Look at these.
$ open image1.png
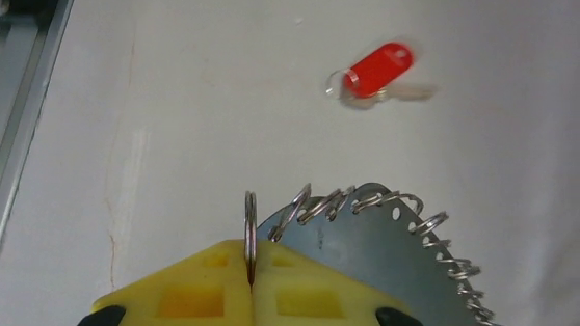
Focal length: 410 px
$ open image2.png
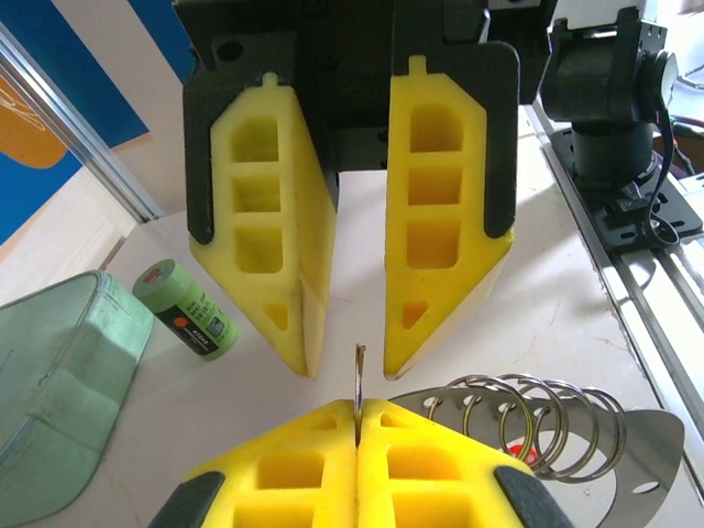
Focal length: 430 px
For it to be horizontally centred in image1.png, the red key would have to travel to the left.
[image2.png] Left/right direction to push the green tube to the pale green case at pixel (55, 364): left.
